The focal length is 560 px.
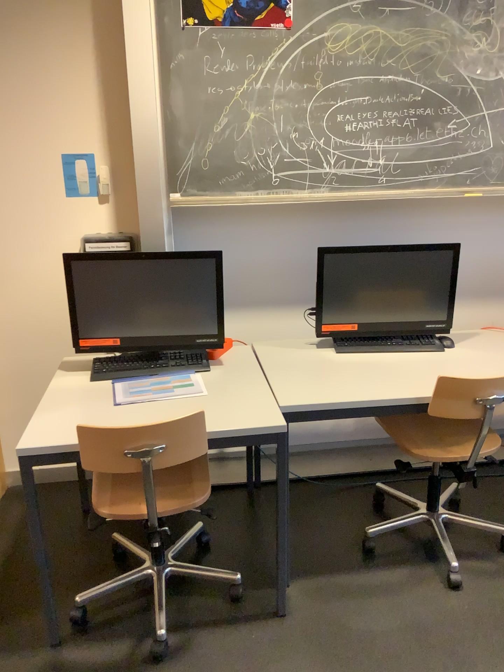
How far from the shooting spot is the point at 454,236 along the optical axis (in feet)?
8.88

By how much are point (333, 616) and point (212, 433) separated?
803 mm

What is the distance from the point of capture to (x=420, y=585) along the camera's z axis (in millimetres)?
2025

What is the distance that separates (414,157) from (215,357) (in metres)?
1.17

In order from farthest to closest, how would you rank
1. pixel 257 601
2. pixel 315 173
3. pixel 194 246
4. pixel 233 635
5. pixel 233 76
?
1. pixel 194 246
2. pixel 315 173
3. pixel 233 76
4. pixel 257 601
5. pixel 233 635

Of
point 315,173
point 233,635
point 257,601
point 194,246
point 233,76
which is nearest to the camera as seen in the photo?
point 233,635

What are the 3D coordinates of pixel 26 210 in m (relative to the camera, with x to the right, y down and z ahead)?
(-0.98, -0.51, 2.43)

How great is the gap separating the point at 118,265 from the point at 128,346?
0.33 m

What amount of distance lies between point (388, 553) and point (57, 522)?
1389 mm

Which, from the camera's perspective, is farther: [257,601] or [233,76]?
[233,76]

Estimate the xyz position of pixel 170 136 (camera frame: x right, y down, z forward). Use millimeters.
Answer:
(-317, -758, 2205)

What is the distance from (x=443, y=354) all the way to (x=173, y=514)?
1.24 metres

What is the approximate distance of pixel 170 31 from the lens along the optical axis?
2.09 m

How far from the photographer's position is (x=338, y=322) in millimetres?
2377

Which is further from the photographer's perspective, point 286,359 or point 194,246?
point 194,246

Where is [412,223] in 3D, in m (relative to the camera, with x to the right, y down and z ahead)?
(0.77, -0.50, 2.67)

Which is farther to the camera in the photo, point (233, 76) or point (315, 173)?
point (315, 173)

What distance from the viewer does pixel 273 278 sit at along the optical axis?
2664 mm

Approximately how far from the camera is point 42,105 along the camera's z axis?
2320 mm

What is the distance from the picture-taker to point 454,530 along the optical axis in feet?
7.48

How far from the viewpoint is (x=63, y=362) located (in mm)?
2320

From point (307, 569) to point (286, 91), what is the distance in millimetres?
1856

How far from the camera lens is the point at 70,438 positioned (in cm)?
166
